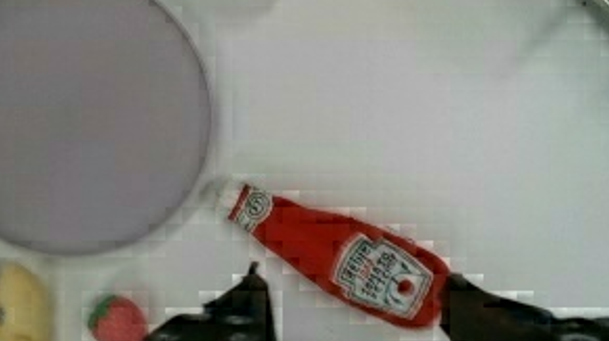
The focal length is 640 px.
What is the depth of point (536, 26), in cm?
57.7
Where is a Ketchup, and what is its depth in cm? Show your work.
Location: (386, 277)
Opposite edges: (316, 282), (344, 216)
Apparent span = sqrt((344 - 316)^2 + (282 - 216)^2) = 72 px
Actual span: about 6.0 cm
Distance from the camera = focal length * actual span / apparent span = 640 * 6.0 / 72 = 53.3 cm
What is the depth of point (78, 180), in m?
0.57
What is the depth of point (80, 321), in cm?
56.9
